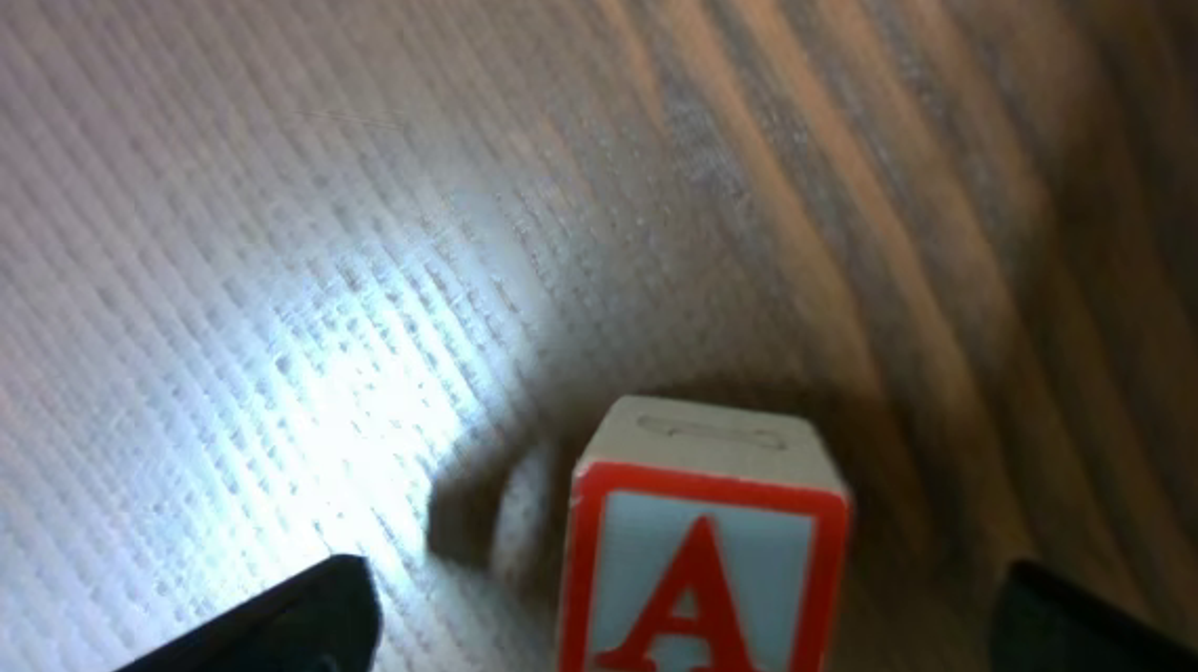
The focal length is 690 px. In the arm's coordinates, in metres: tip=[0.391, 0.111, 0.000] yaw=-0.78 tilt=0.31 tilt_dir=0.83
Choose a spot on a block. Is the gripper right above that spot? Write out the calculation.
Block: at (707, 532)
Where the gripper would land: (671, 595)
Error right in the image ≈ 0.004 m
Error up in the image ≈ 0.016 m
Image right, in the arm's axes = (cos(yaw), sin(yaw)) = (cos(-0.78), sin(-0.78)) = (0.711, -0.703)
Image up, in the arm's axes = (-sin(yaw), cos(yaw)) = (0.703, 0.711)
Move = error right × image right + error up × image up = 0.004 × (0.711, -0.703) + 0.016 × (0.703, 0.711) = (0.014, 0.009) m
Target = tip + move = (0.391, 0.111) + (0.014, 0.009) = (0.405, 0.120) m
Distance to move = √(0.014² + 0.009²) = 0.017 m
Lined up (within 0.02 m)? 0.017 < 0.02, so yes
